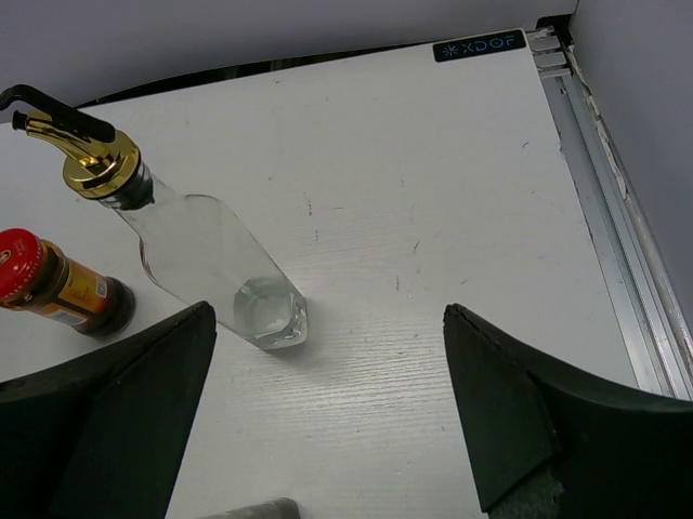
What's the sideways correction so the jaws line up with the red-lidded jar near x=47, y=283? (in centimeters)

Around 25.2 cm to the left.

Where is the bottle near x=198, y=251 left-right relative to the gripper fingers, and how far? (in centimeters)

Approximately 8.3 cm to the left.

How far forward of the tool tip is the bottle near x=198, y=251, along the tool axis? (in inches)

Still 3.3 in.

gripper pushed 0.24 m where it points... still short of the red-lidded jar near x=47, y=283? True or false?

false

